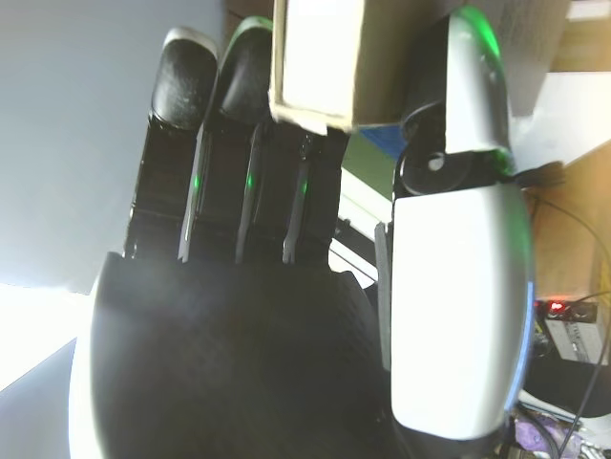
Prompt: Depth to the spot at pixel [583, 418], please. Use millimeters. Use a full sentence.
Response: Measured from the camera, the spot at pixel [583, 418] is 867 millimetres away.

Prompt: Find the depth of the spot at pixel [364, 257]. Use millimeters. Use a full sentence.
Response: The spot at pixel [364, 257] lies at roughly 449 millimetres from the camera.

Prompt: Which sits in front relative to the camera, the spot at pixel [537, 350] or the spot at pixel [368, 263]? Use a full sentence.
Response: Of the spot at pixel [368, 263] and the spot at pixel [537, 350], the one nearer the lens is the spot at pixel [368, 263].

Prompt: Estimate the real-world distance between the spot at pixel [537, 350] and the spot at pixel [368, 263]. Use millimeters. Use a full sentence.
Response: In the real scene, the spot at pixel [537, 350] and the spot at pixel [368, 263] are separated by 696 millimetres, point to point.

